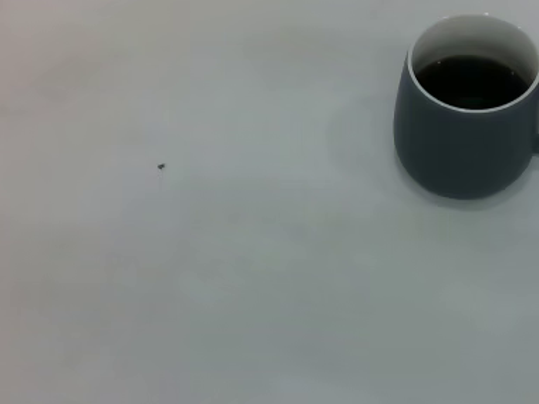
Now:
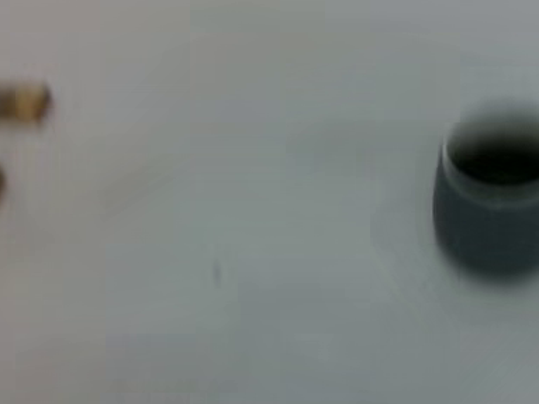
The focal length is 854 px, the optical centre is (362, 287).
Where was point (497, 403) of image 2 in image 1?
[448, 325]
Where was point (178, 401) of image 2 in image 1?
[118, 307]
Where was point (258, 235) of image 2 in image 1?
[210, 140]
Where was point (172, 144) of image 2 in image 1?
[122, 37]
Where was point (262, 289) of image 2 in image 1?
[212, 196]
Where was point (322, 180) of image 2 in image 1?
[281, 87]
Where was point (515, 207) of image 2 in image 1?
[481, 124]
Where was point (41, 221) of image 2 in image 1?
out of view
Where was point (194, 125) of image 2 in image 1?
[147, 19]
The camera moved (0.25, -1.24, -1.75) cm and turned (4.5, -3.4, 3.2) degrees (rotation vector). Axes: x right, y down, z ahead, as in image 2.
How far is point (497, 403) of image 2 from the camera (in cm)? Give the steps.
Same point in image 1: (448, 325)
Lens distortion: small
Without the rotation = (448, 325) rotated by (-4.5, 3.4, -3.2) degrees = (504, 387)
Parallax in y = 387 - 403 = -16 px
Pixels from centre = 387 - 287 = 100 px
Depth = (focal length * move down - pixels from centre * move ahead) / parallax = (854 * (-1.24) - 100 * (-1.75)) / (-16) = (-1058.96 - (-175)) / (-16) = -883.96 / (-16) = 55.2 cm
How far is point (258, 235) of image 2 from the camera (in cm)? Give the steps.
Same point in image 1: (210, 140)
Lens distortion: small
Without the rotation = (210, 140) rotated by (-4.5, 3.4, -3.2) degrees = (257, 216)
Parallax in y = 216 - 235 = -19 px
Pixels from centre = 216 - 287 = -71 px
Depth = (focal length * move down - pixels from centre * move ahead) / parallax = (854 * (-1.24) - (-71) * (-1.75)) / (-19) = (-1058.96 - 124.25) / (-19) = -1183.21 / (-19) = 62.3 cm
